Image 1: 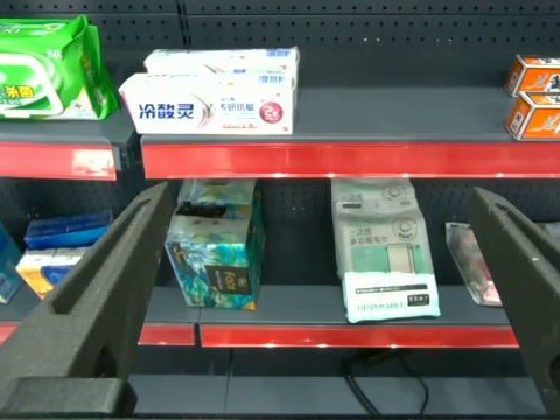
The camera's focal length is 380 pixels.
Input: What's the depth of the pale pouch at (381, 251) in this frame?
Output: around 717 mm
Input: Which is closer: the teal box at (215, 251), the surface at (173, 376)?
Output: the teal box at (215, 251)
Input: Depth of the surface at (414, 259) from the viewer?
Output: around 715 mm
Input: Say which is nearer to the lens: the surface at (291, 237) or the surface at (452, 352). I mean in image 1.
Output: the surface at (291, 237)
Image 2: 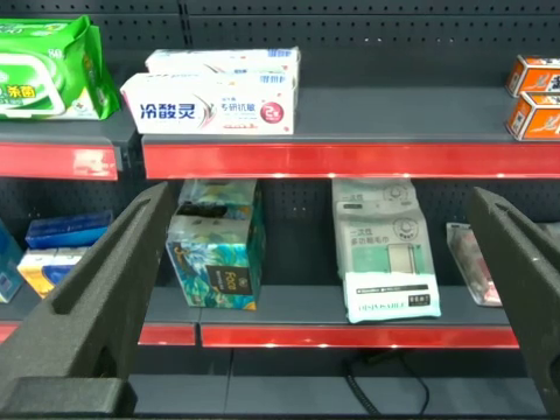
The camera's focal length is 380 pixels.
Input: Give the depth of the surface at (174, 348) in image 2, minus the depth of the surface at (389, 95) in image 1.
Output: 517 mm
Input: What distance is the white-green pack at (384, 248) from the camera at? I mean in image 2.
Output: around 719 mm
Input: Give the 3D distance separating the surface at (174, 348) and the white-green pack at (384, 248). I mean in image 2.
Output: around 658 mm
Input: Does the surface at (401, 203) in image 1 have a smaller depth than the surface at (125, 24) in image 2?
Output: no
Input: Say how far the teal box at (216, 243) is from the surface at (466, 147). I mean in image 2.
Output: around 385 mm
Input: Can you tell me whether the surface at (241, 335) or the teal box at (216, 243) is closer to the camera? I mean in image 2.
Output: the teal box at (216, 243)
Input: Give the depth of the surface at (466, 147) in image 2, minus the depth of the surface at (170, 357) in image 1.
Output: -588 mm
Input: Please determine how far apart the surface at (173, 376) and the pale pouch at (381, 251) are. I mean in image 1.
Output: around 651 mm
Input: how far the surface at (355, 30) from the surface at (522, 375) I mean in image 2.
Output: around 976 mm
